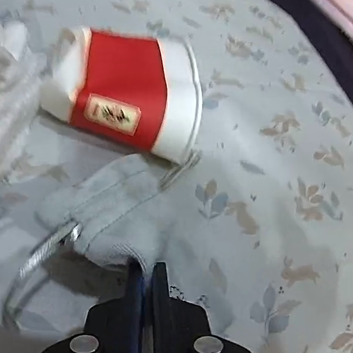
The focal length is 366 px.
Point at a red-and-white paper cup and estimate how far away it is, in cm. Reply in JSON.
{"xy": [128, 93], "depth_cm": 19.2}
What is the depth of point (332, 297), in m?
0.20
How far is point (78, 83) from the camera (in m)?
0.18
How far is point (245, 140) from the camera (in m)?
0.25
